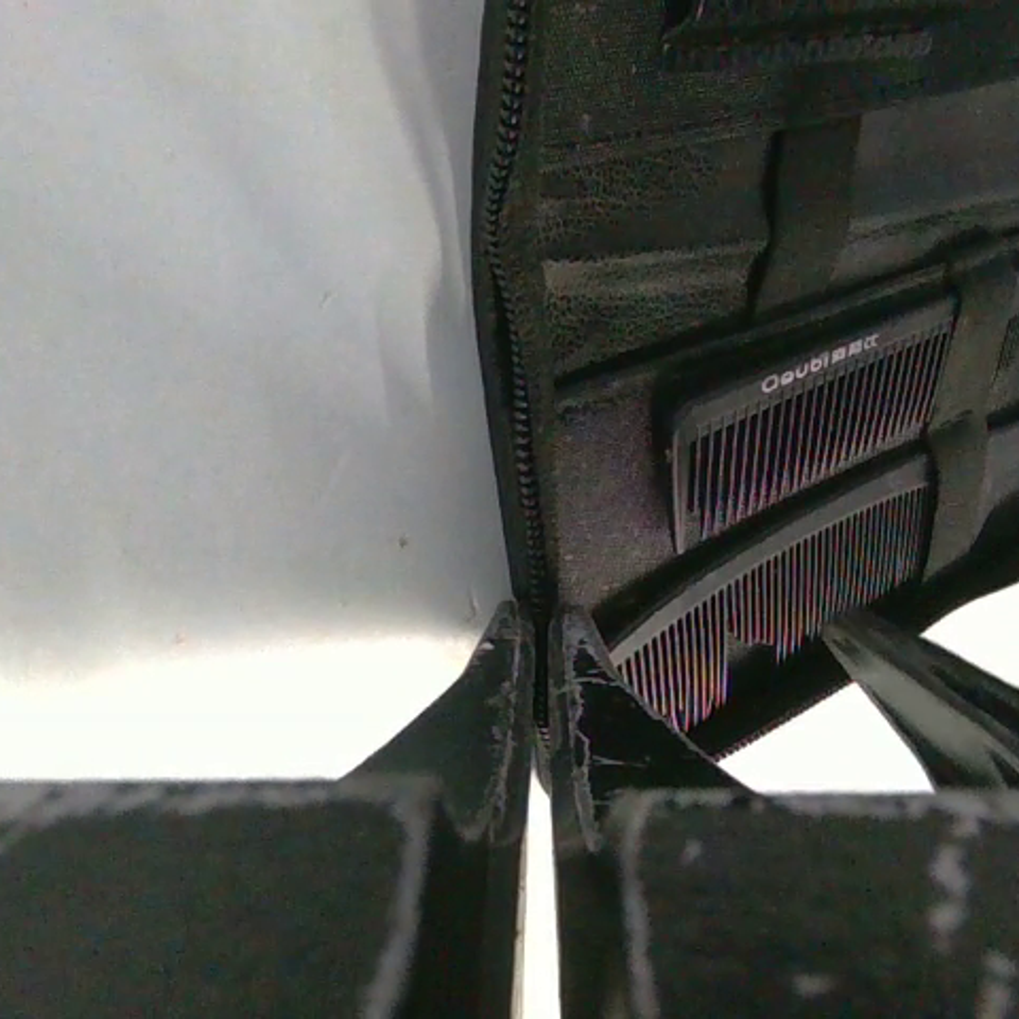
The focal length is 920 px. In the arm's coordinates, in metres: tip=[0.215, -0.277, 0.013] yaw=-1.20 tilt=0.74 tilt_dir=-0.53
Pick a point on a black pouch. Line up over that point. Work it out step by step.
Black pouch: pixel (858, 213)
Spot straight below the gripper: (523, 609)
Offset right in the image ≈ 0.061 m
Offset up in the image ≈ 0.060 m
Image right, in the arm's axes = (cos(yaw), sin(yaw)) = (cos(-1.20), sin(-1.20)) = (0.362, -0.932)
Image up, in the arm's axes = (-sin(yaw), cos(yaw)) = (0.932, 0.362)
Move = offset right * image right + offset up * image up = 0.061 * (0.362, -0.932) + 0.060 * (0.932, 0.362) = (0.078, -0.035) m
Target = tip + move = (0.215, -0.277) + (0.078, -0.035) = (0.293, -0.312) m
Length of the move = sqrt(0.078^2 + (-0.035)^2) = 0.085 m
Lined up already (within 0.02 m)? 0.085 >= 0.02, so no
